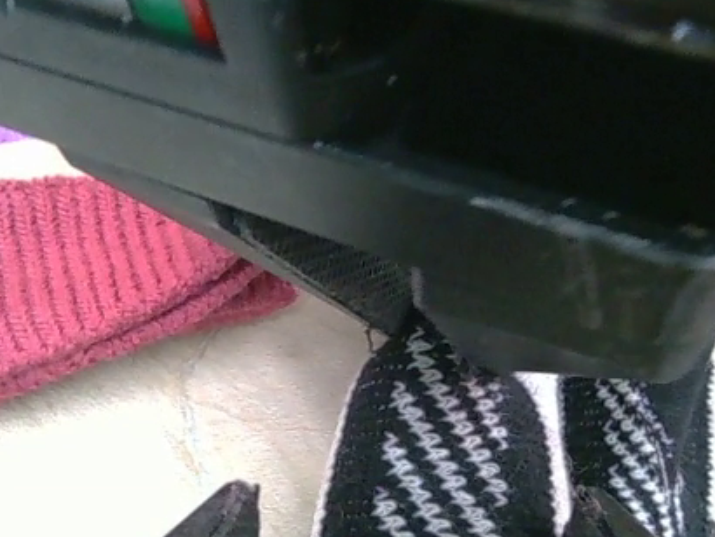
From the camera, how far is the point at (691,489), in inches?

5.6 in

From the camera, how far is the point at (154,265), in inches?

4.9 in

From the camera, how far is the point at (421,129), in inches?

1.7 in

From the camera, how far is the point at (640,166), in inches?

1.6 in

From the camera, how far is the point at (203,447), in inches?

5.2 in

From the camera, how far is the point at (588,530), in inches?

3.1 in

